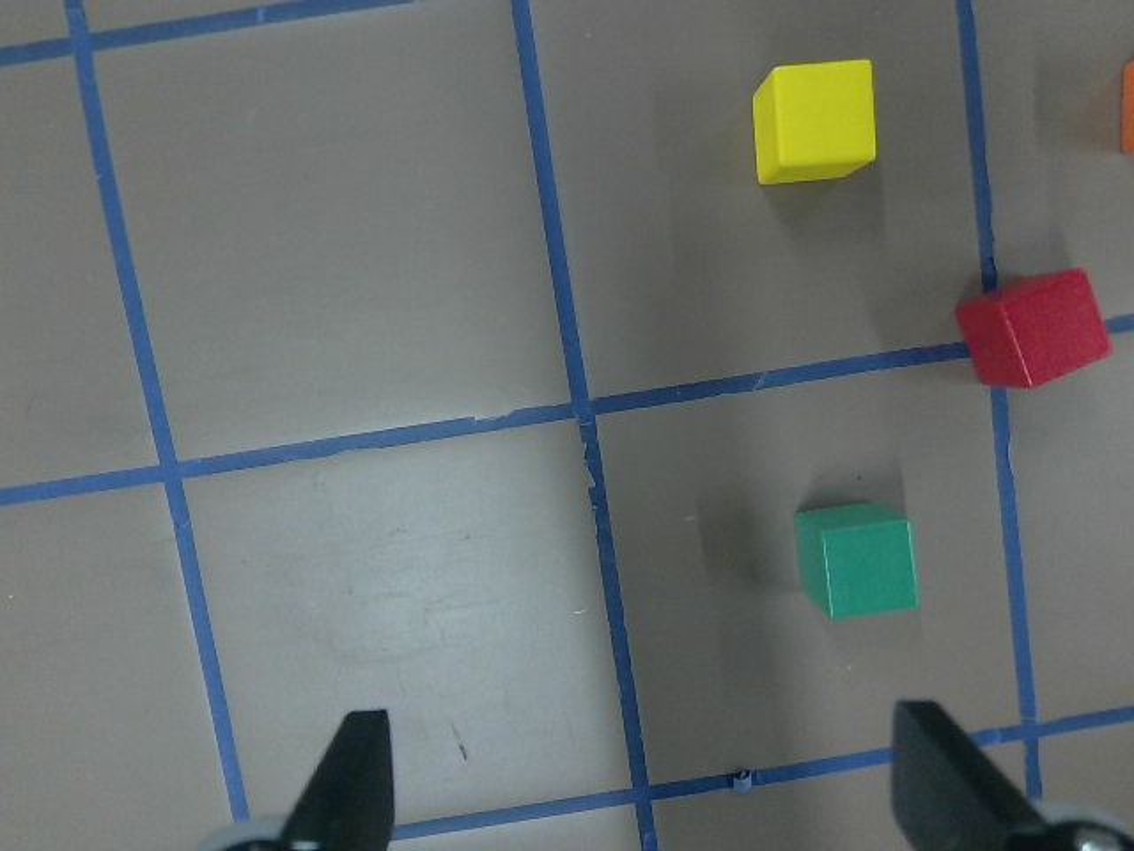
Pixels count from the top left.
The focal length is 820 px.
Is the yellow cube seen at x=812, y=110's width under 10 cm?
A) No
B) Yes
B
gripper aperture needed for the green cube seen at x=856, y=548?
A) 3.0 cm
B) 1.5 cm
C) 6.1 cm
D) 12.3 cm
C
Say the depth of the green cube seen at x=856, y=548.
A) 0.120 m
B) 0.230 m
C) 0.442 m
C
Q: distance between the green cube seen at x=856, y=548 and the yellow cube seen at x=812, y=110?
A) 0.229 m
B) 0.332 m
A
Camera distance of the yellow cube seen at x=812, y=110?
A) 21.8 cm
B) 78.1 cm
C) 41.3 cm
C
